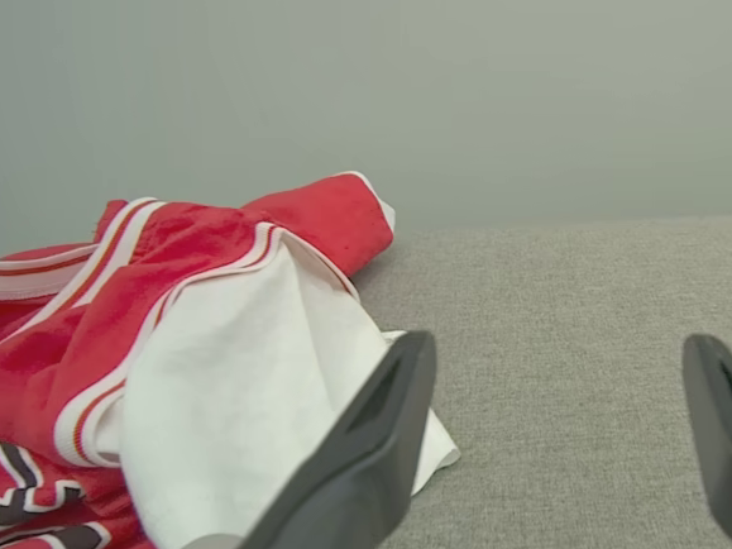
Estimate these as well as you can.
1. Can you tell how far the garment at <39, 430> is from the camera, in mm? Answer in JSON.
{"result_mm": 228}
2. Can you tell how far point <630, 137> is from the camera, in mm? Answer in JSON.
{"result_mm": 674}
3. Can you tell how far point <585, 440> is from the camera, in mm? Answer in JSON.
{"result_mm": 235}
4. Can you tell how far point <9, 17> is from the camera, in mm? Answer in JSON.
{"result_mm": 753}
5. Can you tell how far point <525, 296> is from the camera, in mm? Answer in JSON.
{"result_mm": 339}
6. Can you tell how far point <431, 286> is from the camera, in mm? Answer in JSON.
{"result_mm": 369}
